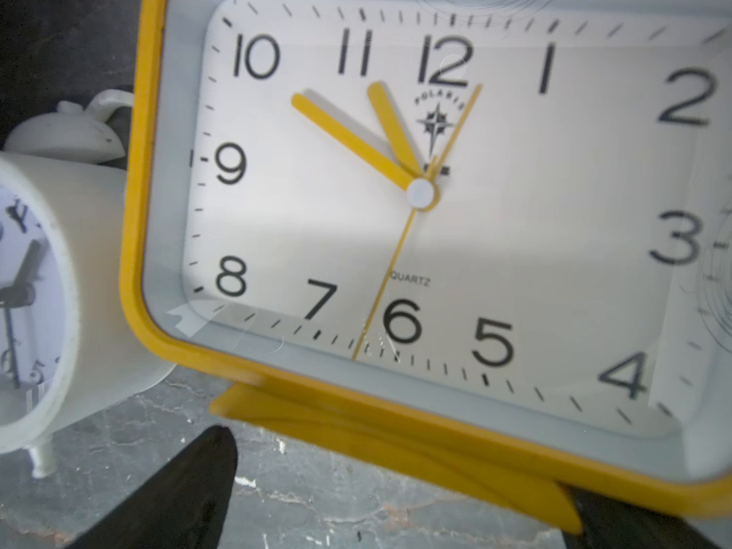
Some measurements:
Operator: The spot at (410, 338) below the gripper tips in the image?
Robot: no
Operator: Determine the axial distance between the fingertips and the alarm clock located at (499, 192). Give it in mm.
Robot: 20
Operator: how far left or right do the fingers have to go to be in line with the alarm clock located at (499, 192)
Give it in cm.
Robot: 2.8 to the right
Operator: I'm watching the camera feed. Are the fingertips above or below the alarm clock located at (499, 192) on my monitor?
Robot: below
